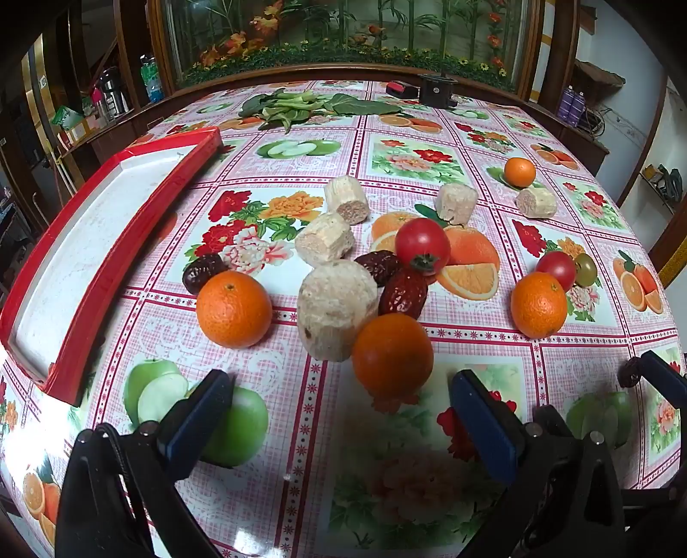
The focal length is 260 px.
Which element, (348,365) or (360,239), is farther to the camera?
(360,239)

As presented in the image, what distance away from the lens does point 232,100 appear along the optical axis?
0.400 metres

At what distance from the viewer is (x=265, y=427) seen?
101 millimetres

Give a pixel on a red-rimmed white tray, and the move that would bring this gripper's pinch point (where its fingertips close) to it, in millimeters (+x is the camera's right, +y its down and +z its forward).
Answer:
[142,240], offset (-146, -76, 22)

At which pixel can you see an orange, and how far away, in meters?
(393, 353), 0.092 meters

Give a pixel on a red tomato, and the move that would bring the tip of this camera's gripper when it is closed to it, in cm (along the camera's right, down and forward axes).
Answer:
[423,244], offset (4.2, -6.0, -0.6)

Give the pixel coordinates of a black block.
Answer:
(437, 89)

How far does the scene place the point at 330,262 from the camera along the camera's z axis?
4.66 inches

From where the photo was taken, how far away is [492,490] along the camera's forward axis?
3.12 inches

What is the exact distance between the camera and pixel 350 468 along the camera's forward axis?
0.298 feet

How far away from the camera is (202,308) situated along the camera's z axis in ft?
0.336

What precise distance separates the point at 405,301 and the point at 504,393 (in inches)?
2.75

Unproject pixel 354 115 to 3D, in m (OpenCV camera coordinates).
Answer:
(0.020, -0.246, 0.299)

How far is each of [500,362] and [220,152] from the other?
0.325 m

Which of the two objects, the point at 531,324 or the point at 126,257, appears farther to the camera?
the point at 126,257

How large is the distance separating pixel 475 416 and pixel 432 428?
24 mm

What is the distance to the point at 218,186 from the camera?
0.203 metres

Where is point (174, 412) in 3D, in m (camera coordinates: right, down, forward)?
(-0.058, 0.041, 0.072)

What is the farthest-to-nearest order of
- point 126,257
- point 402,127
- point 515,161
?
point 402,127 > point 515,161 > point 126,257

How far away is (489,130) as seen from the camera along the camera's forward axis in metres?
0.307

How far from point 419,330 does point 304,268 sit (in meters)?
0.076
